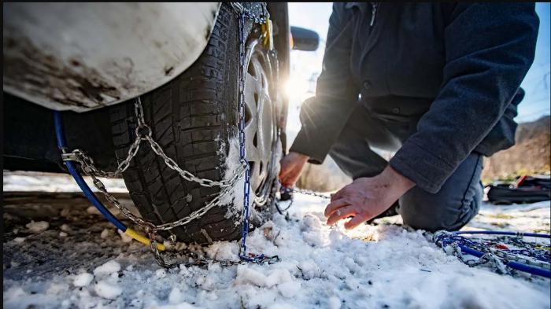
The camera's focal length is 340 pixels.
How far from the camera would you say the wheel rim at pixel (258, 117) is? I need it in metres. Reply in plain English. Along the camera's viewing axis, the wheel rim at pixel (258, 117) is 0.803 metres out.
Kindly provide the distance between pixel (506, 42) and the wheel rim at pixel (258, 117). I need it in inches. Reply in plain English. The real-world distance between pixel (506, 42) and the wheel rim at pixel (258, 117) is approximately 23.6 inches.
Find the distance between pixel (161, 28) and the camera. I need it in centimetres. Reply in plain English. Pixel (161, 28) sits 40.9 centimetres from the camera.
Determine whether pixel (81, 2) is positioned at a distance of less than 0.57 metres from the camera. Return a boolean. true
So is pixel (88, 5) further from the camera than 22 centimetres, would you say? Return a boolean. true
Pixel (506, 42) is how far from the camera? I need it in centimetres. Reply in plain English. The z-distance from the camera to pixel (506, 42) is 78.6 centimetres.
